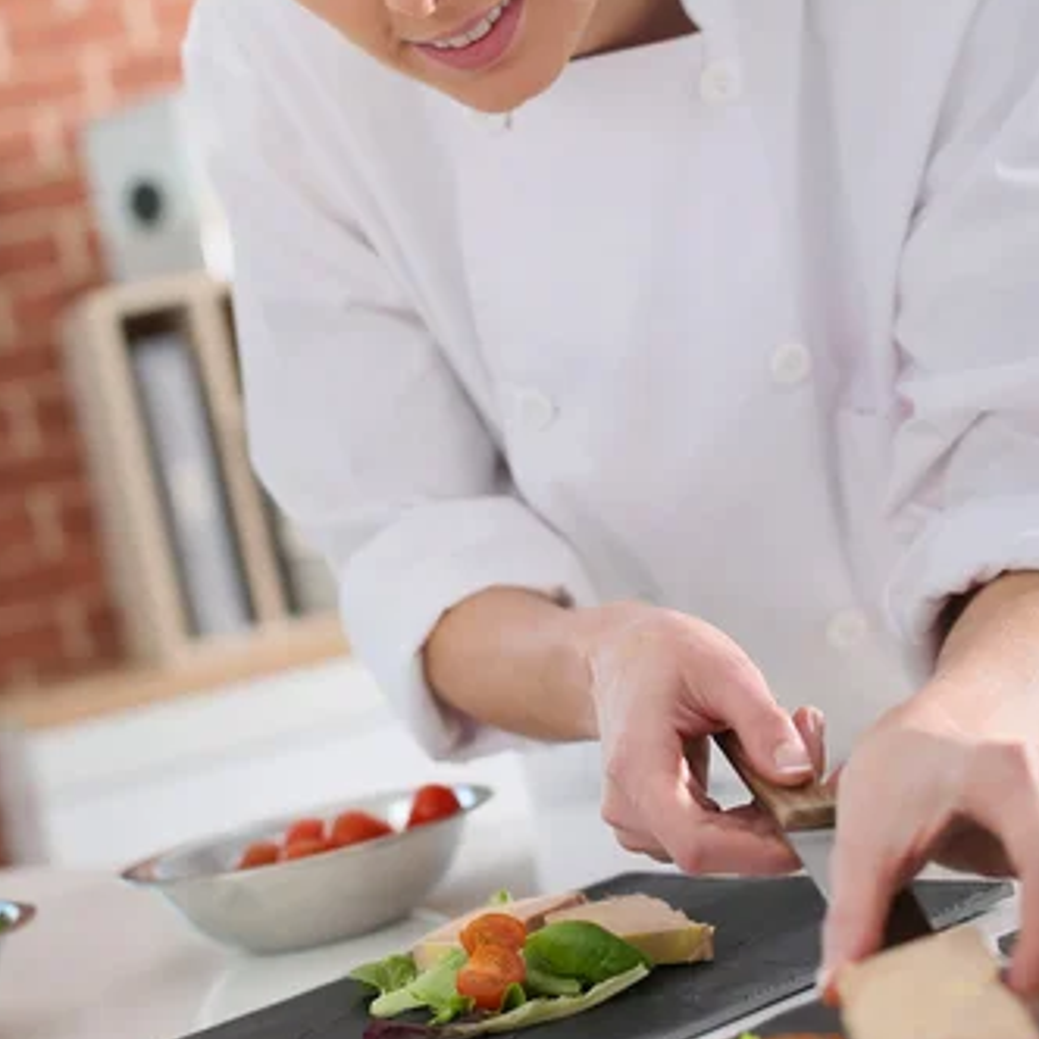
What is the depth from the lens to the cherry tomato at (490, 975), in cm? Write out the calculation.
Edges: (456, 979), (525, 979)
Physical span across the view ≈ 3.3 cm
Span in the image = 525 - 456 = 69 px
Focal length ≈ 2460 px
Distance = focal length × physical span / span in the image = 2460 × 3.3 / 69 = 117.7 cm
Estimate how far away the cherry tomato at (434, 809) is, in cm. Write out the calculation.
Edges: (408, 811), (462, 811)
Physical span across the view ≈ 3.4 cm
Span in the image = 462 - 408 = 54 px
Distance = focal length × physical span / span in the image = 2460 × 3.4 / 54 = 154.9 cm
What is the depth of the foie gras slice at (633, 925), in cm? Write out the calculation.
Edges: (569, 904), (711, 960)
Physical span across the view ≈ 7.6 cm
Span in the image = √((711 - 569)² + (960 - 904)²) = 153 px
Distance = focal length × physical span / span in the image = 2460 × 7.6 / 153 = 122.2 cm
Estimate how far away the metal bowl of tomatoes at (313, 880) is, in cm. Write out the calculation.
Edges: (123, 878), (491, 794)
Physical span across the view ≈ 22.8 cm
Span in the image = √((491 - 123)² + (878 - 794)²) = 377 px
Distance = focal length × physical span / span in the image = 2460 × 22.8 / 377 = 148.8 cm
